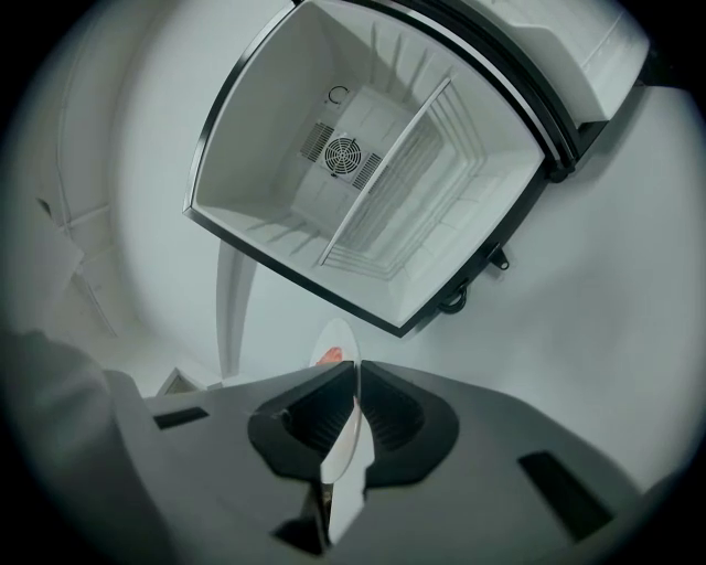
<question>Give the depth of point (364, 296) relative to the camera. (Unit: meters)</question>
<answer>0.282</answer>
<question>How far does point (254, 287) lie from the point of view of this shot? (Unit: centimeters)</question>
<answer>96.0</answer>
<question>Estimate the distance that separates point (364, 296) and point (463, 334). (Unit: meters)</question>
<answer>0.179</answer>
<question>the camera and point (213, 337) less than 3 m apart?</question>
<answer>Yes</answer>
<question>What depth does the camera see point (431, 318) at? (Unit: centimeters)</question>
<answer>30.4</answer>
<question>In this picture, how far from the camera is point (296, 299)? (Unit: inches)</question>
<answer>38.9</answer>
